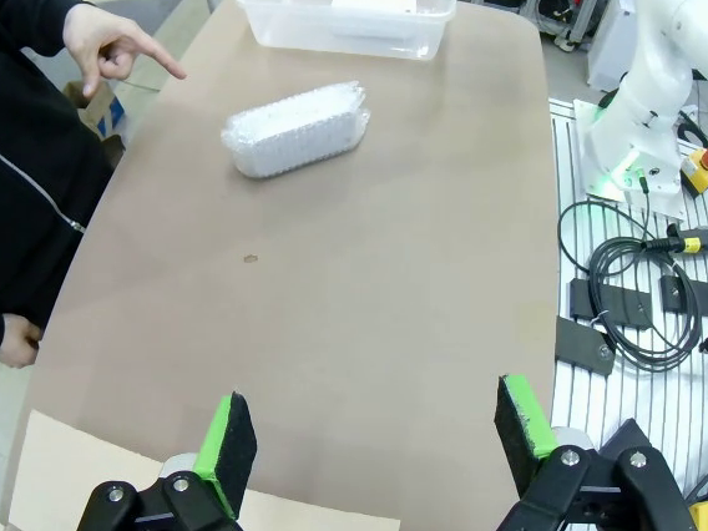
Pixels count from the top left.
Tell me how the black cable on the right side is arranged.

It is wound into a loose coil.

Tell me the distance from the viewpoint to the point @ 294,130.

0.495 metres

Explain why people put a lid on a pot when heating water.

A lid traps heat and steam, so the water boils sooner and uses less energy.

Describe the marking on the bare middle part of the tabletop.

A small brownish spot

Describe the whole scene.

A tan table holds a bubble-wrapped item and a clear plastic container, with two black and green gripper fingers at the bottom edge. A person in dark clothing stands on the left, pointing with one hand. On the right, part of a white robot arm stands on a grooved metal surface beside black cables.

